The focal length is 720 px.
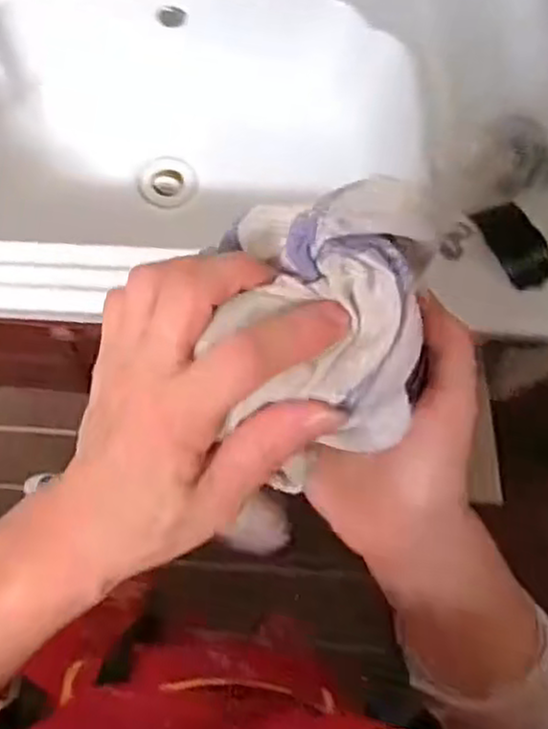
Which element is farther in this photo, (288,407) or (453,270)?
(453,270)

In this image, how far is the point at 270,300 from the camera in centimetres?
26.9

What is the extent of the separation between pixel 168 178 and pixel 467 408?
561 millimetres

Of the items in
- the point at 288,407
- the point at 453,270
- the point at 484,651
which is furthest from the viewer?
the point at 453,270

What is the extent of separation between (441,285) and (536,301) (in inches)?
2.86

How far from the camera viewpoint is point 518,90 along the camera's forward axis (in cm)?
65.3

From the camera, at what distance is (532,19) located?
65.4 centimetres

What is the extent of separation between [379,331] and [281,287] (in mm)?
38

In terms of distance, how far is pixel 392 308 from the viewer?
0.258 metres

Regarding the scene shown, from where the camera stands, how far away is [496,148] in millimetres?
624

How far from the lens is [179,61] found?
2.439 ft

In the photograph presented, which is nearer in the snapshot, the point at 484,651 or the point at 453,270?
the point at 484,651

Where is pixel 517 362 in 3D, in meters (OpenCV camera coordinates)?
(0.234, -0.014, 0.789)

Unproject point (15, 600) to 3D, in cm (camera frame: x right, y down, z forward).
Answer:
(-10.1, 8.8, 28.7)

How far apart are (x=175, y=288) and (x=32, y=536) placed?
4.49 inches

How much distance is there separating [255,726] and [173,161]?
1.932 ft

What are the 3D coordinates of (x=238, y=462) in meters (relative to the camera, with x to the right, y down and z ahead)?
(-0.015, 0.032, 0.269)

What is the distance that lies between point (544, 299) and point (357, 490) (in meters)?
0.363

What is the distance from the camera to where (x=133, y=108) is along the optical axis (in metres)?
0.761

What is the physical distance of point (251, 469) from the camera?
0.269 meters

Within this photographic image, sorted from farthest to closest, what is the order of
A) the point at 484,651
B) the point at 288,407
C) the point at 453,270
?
the point at 453,270, the point at 484,651, the point at 288,407

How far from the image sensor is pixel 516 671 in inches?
13.11
